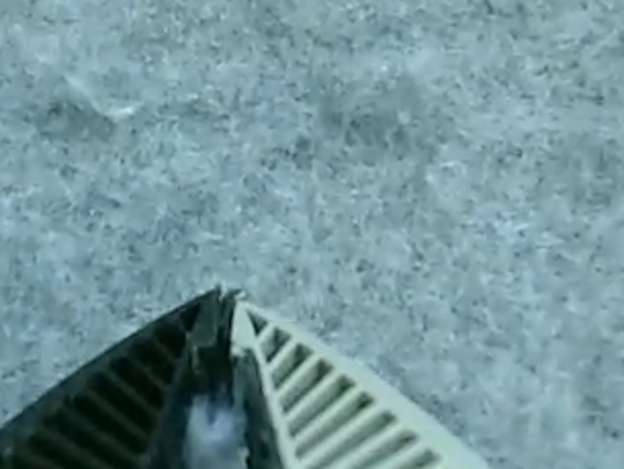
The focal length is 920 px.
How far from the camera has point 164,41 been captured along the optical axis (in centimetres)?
14.5

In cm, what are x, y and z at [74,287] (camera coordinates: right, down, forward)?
(-3.6, 0.8, 14.1)

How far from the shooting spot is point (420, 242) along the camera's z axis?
0.474ft

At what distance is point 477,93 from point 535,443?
0.054m

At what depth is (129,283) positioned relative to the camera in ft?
0.463

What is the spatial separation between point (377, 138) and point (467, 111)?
15 millimetres

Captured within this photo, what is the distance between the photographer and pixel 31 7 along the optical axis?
0.474ft

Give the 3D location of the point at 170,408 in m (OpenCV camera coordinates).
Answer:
(-0.017, 0.021, 0.114)

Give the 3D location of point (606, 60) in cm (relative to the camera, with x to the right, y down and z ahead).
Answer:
(4.7, -2.8, 14.8)

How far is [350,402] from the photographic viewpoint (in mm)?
113

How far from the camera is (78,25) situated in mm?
145

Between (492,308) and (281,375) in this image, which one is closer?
(281,375)

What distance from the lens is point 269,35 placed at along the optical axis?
146 mm

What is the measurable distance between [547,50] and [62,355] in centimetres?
8.9

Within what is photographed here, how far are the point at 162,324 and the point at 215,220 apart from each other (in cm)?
2.2

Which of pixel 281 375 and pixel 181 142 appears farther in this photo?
pixel 181 142

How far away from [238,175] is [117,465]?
0.054m

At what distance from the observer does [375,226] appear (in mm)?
144

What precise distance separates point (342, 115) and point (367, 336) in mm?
35

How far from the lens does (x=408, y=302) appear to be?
143mm

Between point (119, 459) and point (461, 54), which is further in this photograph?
point (461, 54)
